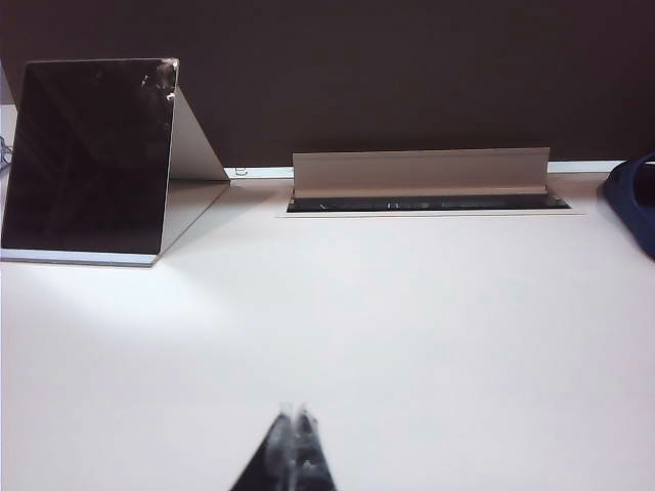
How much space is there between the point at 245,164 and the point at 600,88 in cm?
51.1

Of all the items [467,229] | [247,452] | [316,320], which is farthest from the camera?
[467,229]

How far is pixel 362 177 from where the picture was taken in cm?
68.4

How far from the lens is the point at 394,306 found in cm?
42.0

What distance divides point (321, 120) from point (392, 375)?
437mm

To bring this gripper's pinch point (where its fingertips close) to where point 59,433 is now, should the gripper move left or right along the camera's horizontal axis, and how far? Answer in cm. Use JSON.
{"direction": "left", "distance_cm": 17.1}

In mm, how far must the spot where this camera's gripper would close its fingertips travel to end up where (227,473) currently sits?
210

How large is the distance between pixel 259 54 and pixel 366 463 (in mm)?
538

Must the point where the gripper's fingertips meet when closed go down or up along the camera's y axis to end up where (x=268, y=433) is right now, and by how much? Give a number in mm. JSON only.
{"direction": "down", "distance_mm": 84}

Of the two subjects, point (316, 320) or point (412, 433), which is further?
point (316, 320)

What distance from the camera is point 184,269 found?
0.500 m

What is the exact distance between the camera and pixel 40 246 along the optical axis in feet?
1.724

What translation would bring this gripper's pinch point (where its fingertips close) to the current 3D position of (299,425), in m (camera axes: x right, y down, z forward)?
(-0.013, 0.081, 0.208)

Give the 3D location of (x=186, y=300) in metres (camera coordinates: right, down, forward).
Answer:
(-0.140, 0.054, 0.445)

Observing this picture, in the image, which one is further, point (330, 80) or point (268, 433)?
point (330, 80)

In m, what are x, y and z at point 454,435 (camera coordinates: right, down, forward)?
(0.076, 0.119, 0.291)

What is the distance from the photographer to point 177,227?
0.595m

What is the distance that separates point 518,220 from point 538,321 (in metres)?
0.212

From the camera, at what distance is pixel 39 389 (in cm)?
34.5

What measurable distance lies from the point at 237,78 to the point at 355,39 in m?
0.170

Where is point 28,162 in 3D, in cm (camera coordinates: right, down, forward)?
(-35.8, -9.6, 54.7)

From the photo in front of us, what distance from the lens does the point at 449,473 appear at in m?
0.268

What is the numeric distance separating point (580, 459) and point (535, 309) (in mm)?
155

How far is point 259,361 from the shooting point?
36.1 centimetres

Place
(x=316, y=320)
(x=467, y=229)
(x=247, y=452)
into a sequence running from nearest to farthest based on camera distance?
1. (x=247, y=452)
2. (x=316, y=320)
3. (x=467, y=229)

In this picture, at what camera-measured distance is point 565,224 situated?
0.556 meters

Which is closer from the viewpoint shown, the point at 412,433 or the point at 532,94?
the point at 412,433
